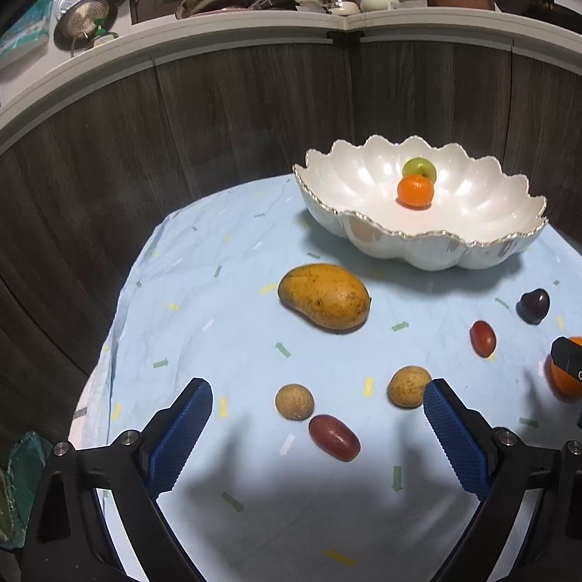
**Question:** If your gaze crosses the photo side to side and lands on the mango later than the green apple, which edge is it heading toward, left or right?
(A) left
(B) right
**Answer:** A

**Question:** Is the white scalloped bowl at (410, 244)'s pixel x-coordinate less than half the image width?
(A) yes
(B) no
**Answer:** B

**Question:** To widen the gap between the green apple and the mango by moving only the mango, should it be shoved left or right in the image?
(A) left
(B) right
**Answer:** A

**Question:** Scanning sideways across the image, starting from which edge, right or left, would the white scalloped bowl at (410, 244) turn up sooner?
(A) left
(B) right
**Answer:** B

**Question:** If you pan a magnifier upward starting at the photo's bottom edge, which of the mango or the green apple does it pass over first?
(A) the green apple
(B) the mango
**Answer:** B

